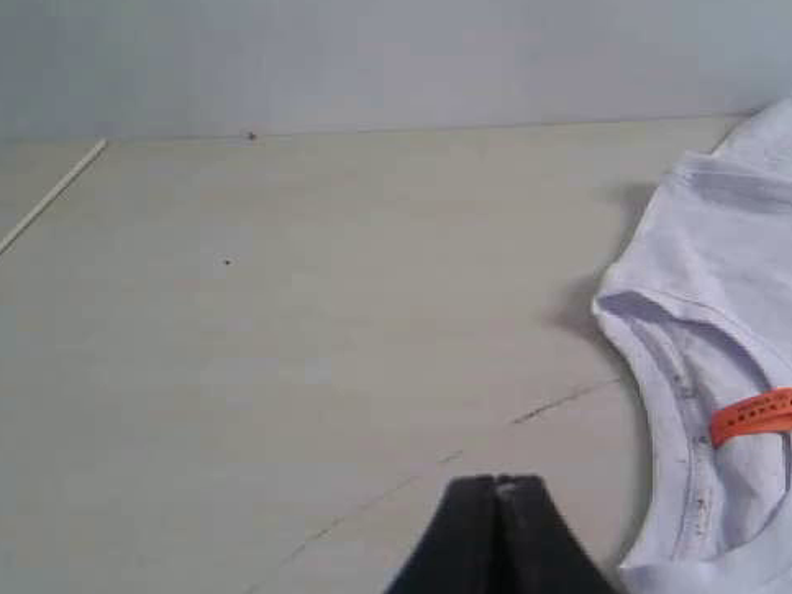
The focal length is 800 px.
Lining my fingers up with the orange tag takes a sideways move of 13 centimeters to the right.
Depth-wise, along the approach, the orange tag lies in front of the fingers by 22 centimeters.
